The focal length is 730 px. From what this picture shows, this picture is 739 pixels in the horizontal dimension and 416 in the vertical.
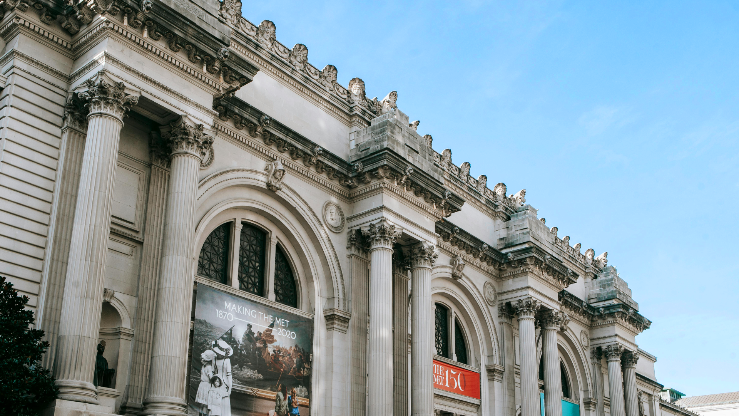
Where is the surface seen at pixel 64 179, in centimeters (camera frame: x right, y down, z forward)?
(-743, -70, 1784)

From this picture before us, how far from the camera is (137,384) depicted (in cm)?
1841

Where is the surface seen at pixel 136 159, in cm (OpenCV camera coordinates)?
(-642, -134, 2019)

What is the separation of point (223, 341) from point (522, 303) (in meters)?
16.6

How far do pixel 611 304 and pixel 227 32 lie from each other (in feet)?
97.1

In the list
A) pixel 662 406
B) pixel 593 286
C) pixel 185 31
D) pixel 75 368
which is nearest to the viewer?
pixel 75 368

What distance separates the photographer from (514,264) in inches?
1358

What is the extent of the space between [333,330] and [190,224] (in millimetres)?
7974

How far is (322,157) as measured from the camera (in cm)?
2600

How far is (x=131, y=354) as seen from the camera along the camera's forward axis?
1862cm

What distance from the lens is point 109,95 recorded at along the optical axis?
1784 centimetres

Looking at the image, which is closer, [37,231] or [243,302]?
[37,231]

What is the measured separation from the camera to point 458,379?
31.2 meters

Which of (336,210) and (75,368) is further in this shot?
(336,210)

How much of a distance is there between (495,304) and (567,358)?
8.61m

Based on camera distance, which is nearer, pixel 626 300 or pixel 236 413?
pixel 236 413

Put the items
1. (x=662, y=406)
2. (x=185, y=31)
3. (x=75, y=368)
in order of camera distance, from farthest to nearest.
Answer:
(x=662, y=406)
(x=185, y=31)
(x=75, y=368)

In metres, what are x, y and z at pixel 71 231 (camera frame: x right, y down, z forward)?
(-7.13, 0.57, 17.52)

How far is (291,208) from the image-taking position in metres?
25.3

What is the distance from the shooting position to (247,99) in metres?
24.6

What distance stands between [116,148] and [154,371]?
5460mm

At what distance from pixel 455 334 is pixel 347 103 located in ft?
37.8

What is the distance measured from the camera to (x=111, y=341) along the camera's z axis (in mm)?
18688
